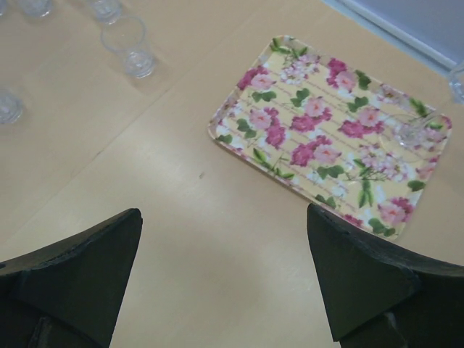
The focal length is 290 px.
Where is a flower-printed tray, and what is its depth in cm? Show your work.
Location: (305, 116)
Opposite edges: (240, 79), (425, 184)
Apparent size = √((425 - 240)² + (184 - 79)²) = 213 px
Real size ≈ 29.6 cm
Depth = focal length × real size / apparent size = 290 × 29.6 / 213 = 40.3 cm
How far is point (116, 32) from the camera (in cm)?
48.7
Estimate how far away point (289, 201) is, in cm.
39.3
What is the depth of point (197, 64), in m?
0.462
